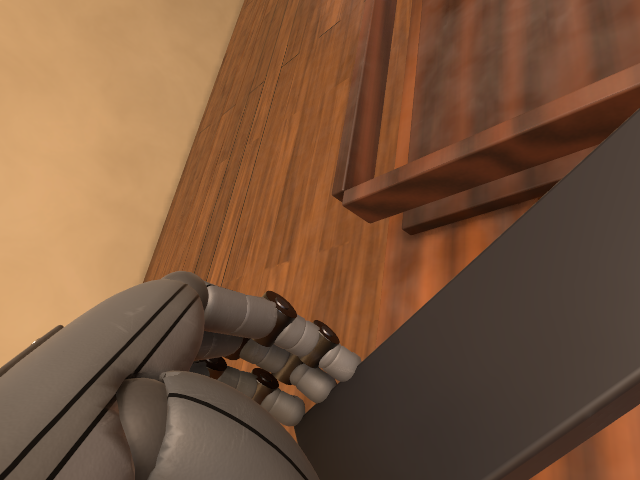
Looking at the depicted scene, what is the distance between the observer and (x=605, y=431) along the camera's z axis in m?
0.255

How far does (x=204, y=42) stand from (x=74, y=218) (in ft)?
4.810

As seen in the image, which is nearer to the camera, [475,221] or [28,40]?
[475,221]

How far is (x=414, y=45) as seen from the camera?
1.848ft

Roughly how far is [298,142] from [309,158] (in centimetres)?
14.6

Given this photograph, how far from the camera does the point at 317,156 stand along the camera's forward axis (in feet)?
5.130

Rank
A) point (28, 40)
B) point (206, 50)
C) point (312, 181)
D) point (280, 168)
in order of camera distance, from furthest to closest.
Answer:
1. point (206, 50)
2. point (28, 40)
3. point (280, 168)
4. point (312, 181)

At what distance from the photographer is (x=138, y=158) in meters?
2.469

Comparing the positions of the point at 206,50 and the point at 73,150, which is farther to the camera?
the point at 206,50

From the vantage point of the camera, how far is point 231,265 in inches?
66.50

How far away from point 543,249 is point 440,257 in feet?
0.874

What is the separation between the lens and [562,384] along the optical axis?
11.1 centimetres

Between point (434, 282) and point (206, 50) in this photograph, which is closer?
point (434, 282)

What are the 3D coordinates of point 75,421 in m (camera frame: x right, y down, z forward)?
(-0.034, 0.025, 0.064)

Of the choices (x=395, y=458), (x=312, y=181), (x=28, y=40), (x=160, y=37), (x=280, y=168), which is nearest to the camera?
(x=395, y=458)

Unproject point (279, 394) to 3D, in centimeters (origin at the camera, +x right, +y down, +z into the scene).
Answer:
(-1.5, 5.7, 17.1)

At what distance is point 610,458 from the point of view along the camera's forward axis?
248mm

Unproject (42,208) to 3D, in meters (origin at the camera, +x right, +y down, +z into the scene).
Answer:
(-1.250, -0.142, 2.093)

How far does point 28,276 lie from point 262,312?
2.229 metres

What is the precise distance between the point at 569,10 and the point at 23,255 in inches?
86.85

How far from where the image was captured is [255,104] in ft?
7.307

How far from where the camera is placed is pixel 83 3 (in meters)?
2.466

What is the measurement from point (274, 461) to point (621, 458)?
24.8 cm
